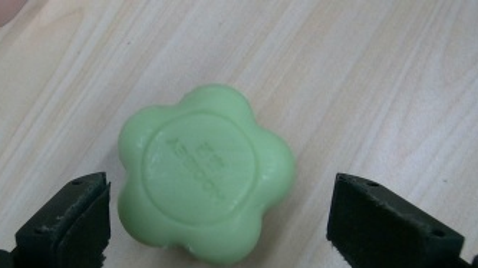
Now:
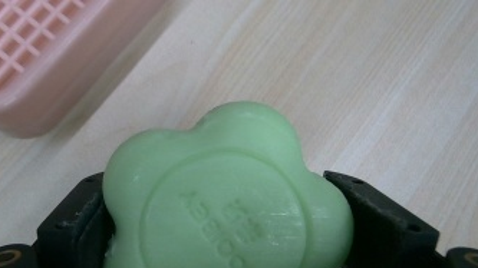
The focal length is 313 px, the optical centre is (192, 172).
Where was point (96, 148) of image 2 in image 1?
[50, 30]
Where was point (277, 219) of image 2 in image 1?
moved
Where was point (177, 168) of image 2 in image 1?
moved
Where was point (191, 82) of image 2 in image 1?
out of view
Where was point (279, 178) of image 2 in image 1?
moved
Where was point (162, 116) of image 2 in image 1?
out of view
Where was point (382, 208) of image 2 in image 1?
on the gripper
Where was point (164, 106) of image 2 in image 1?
out of view
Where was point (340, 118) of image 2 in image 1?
out of view
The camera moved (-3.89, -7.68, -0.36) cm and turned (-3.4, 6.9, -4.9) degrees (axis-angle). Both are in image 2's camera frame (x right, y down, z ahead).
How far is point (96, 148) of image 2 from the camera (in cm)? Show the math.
Same point in image 1: (50, 30)
Lens distortion: small
Without the rotation = (50, 30) rotated by (3.4, -6.9, 4.9) degrees = (11, -18)
Parallax in y = -18 - 148 = -166 px
Pixels from centre = -18 - 172 = -190 px
Depth = (focal length × move down - pixels from centre × move ahead) / parallax = (313 × (-7.68) - (-190) × (-0.36)) / (-166) = (-2403.84 - 68.4) / (-166) = -2472.24 / (-166) = 14.9 cm
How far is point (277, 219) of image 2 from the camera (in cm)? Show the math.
Same point in image 1: it moved, so can't triangulate
Depth by eye ≈ 7.0 cm
